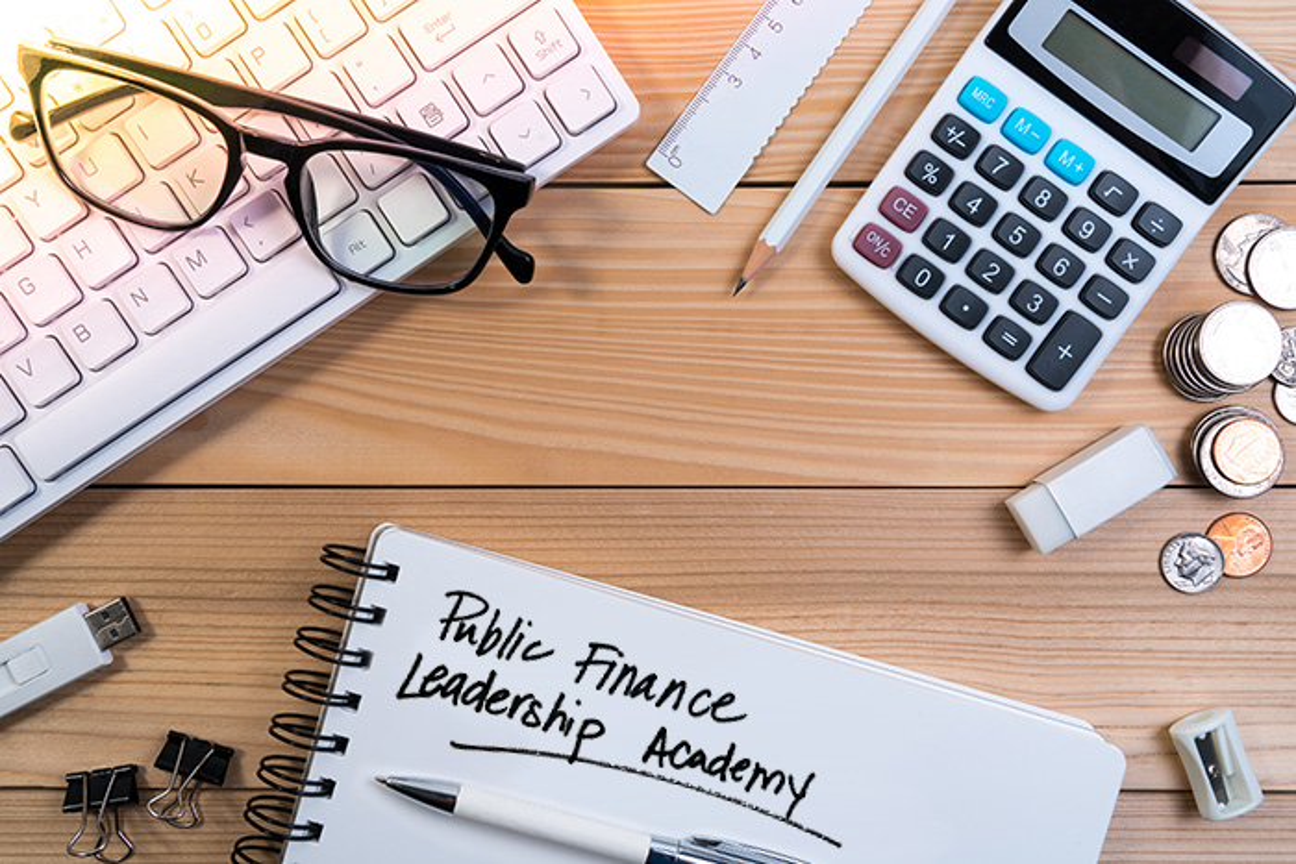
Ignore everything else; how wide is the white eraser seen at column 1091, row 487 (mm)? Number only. 21
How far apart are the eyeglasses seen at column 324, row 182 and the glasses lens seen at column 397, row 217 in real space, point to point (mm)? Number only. 21
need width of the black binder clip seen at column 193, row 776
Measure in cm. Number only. 2.0
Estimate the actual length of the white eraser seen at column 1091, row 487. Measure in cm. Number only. 4.6
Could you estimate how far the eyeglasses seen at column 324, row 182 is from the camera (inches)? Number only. 13.6
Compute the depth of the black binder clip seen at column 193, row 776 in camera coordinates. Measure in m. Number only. 0.375
